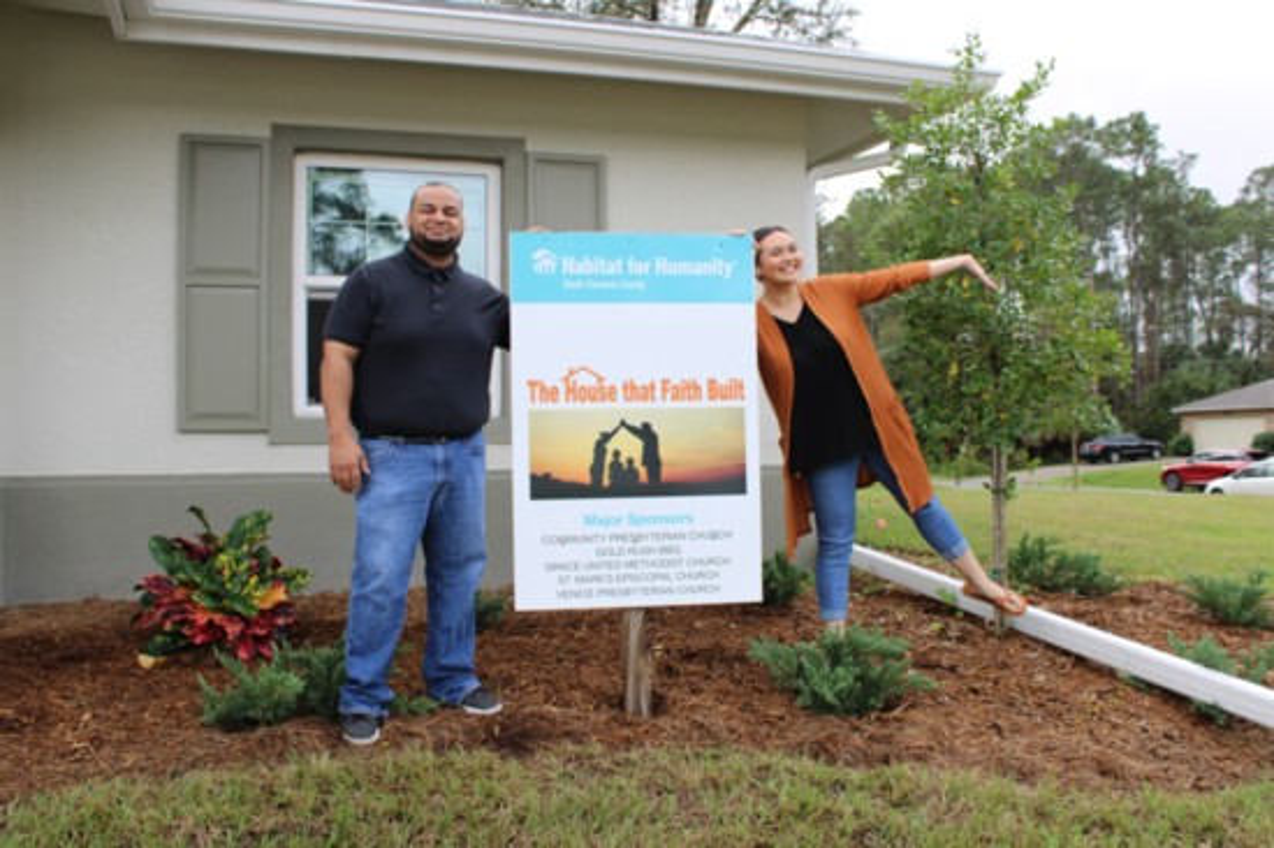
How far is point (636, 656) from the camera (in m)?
3.457
